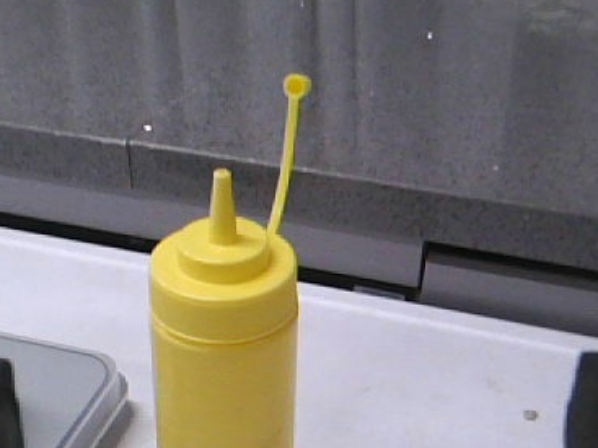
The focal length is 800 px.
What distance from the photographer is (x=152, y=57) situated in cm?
75.8

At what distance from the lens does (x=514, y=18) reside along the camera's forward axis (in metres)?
0.921

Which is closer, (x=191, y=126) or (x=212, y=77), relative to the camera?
(x=191, y=126)

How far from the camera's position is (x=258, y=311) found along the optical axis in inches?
12.31

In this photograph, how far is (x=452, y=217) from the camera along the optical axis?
1.772 feet

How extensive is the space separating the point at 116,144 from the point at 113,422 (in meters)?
0.212

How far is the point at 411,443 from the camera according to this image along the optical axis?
47.1 centimetres

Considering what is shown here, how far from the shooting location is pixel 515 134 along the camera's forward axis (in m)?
0.624

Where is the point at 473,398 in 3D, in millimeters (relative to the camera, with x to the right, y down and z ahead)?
(108, 108, 505)

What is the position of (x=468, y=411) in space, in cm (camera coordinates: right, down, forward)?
(10.3, 11.4, 49.5)

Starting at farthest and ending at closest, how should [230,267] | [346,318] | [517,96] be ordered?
[517,96] > [346,318] > [230,267]

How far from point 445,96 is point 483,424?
12.14 inches

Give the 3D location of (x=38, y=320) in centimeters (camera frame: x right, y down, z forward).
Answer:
(-18.1, 6.6, 56.0)

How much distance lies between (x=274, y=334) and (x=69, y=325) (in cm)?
27.9

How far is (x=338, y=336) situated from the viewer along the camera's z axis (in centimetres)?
55.3

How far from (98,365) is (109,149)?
191 millimetres

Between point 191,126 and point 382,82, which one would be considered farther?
point 382,82

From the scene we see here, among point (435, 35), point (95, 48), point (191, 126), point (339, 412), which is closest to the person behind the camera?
point (339, 412)

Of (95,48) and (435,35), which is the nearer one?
(95,48)

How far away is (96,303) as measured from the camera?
0.579 m

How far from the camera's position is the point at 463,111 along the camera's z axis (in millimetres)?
662

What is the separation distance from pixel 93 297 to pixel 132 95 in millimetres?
183

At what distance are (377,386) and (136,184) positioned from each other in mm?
236
